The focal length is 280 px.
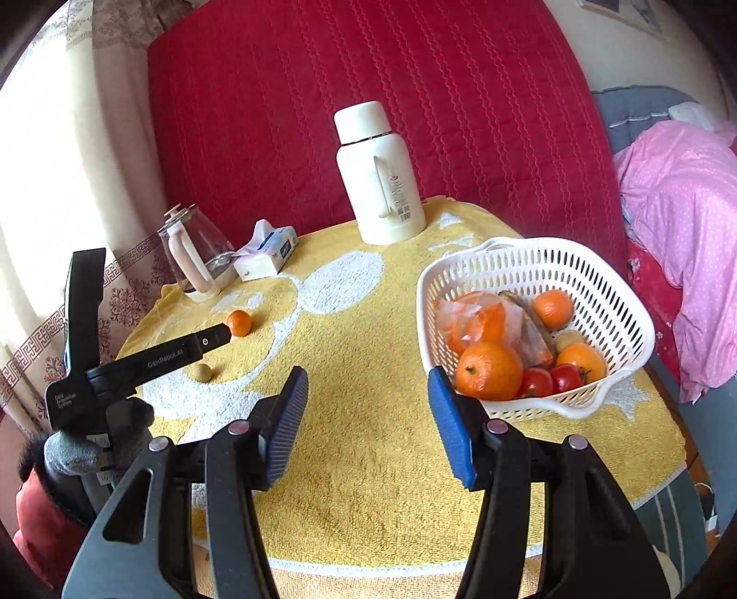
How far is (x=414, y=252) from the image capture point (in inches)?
16.56

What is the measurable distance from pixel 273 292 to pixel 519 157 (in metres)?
0.846

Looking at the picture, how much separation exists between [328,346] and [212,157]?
3.217 ft

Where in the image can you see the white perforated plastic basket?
[613, 295]

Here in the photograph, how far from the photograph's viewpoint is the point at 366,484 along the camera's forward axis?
173 millimetres

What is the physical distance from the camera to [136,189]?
0.756 meters

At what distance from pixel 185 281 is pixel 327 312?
0.387m

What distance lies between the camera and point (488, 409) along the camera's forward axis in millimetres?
124

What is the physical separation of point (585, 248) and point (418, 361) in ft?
0.628

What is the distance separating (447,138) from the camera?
0.764 meters

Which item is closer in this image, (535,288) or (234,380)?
(535,288)

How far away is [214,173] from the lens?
88.9 cm

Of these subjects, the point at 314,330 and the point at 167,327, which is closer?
the point at 314,330

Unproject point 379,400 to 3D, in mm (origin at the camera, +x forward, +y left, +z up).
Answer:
(234, -13, -85)

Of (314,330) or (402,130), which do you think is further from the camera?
(402,130)

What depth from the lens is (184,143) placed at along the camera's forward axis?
0.850 m

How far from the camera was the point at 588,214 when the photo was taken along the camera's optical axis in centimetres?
73.3

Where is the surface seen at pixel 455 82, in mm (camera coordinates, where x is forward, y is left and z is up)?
(687, -295, 719)
